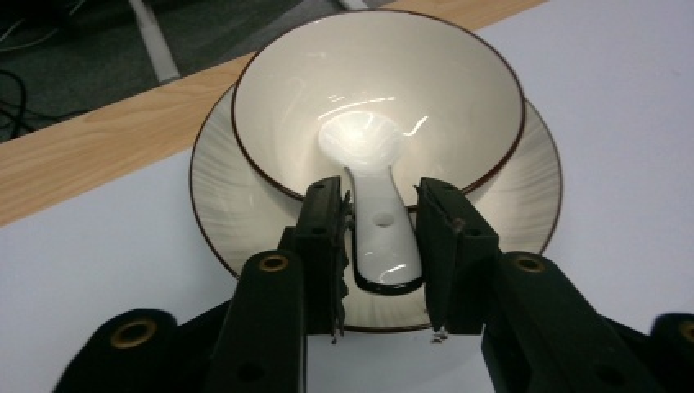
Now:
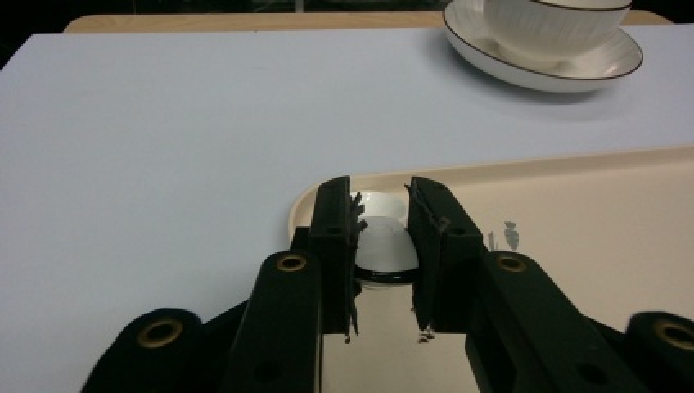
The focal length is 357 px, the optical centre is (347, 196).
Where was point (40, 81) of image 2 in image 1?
out of view
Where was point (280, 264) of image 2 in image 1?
on the gripper
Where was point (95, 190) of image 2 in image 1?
out of view
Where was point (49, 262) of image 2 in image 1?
out of view
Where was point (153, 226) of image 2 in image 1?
out of view
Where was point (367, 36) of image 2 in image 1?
[85, 217]
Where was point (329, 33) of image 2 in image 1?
[9, 236]
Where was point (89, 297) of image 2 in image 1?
out of view
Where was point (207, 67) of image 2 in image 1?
out of view
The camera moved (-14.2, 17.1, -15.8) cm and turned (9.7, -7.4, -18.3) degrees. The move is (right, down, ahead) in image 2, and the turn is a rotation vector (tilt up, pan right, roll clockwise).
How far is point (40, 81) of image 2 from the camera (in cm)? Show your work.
Match in image 1: out of view, so can't triangulate
Depth by eye ≈ 27.9 cm
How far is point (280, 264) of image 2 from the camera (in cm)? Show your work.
Match in image 1: it moves with the camera, so can't triangulate
Depth by eye ≈ 7.3 cm
